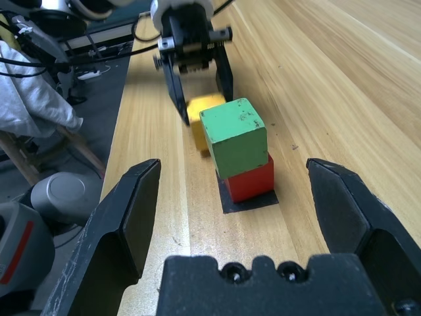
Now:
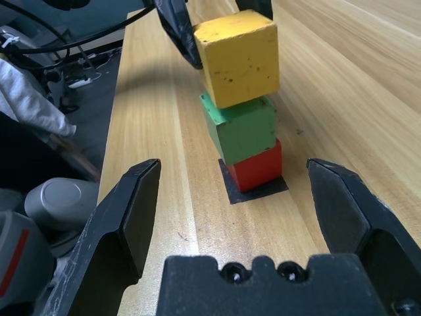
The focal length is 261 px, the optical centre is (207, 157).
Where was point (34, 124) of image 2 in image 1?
[42, 115]
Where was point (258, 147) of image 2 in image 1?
[251, 164]
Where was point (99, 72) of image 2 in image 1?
[109, 65]
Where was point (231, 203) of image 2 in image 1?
[224, 212]
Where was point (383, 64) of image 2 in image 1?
[381, 85]
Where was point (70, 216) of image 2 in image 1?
[73, 210]
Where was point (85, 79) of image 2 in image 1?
[95, 71]
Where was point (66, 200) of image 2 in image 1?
[70, 194]
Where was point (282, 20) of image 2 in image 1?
[289, 32]
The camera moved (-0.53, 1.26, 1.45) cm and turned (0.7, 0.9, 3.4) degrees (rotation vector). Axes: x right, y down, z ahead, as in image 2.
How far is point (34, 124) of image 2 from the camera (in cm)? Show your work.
Match in image 1: (42, 115)
Lens distortion: small
Corrected for the turn = (42, 115) rotated by (-0.7, -0.9, -3.4) degrees = (34, 128)
Parallax in y = 128 − 124 = 4 px, too small to triangulate
Depth by eye ≈ 98.4 cm
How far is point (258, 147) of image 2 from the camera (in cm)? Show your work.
Match in image 1: (251, 164)
Lens distortion: small
Corrected for the turn = (251, 164) rotated by (-0.7, -0.9, -3.4) degrees = (247, 165)
Parallax in y = 165 − 147 = 18 px
Pixels from centre = 165 − 157 = 8 px
Depth = (focal length × move down − pixels from centre × move ahead) / parallax = (261 × 1.26 − 8 × 1.45) / 18 = (328.86 − 11.6) / 18 = 317.26 / 18 = 17.6 cm
